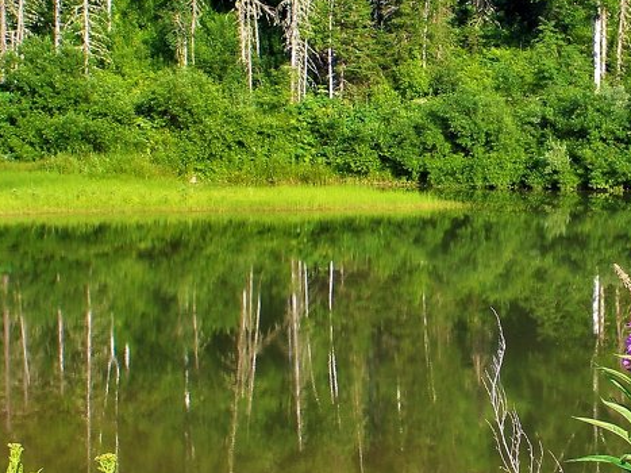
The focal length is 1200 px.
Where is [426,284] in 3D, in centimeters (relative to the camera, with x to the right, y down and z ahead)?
(193, 84, 2094)

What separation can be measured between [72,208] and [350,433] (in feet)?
78.9

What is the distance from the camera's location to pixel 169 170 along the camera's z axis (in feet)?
132

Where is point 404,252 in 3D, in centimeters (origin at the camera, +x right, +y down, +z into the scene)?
(189, 33, 2553)

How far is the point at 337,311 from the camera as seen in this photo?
62.0 feet

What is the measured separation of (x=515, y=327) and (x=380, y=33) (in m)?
31.5

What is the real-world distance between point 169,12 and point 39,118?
10.1 m

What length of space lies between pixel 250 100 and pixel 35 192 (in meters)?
9.50

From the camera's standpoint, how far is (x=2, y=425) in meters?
12.9

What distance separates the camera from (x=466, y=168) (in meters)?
41.2

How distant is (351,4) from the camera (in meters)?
45.2

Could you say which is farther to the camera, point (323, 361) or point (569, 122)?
point (569, 122)

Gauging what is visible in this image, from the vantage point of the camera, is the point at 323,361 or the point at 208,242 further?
the point at 208,242

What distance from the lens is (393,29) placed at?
154 feet

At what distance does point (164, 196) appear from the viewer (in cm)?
3643

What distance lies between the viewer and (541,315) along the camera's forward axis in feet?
57.7

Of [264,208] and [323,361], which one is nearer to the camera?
[323,361]

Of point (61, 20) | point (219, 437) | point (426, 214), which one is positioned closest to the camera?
point (219, 437)

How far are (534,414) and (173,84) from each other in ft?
101

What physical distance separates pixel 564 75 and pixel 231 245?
2116 cm

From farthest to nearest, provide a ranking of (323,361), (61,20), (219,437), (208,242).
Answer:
(61,20), (208,242), (323,361), (219,437)

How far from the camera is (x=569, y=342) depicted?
15529mm

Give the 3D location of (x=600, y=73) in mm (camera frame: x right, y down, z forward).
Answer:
(10607, -6094, 44000)
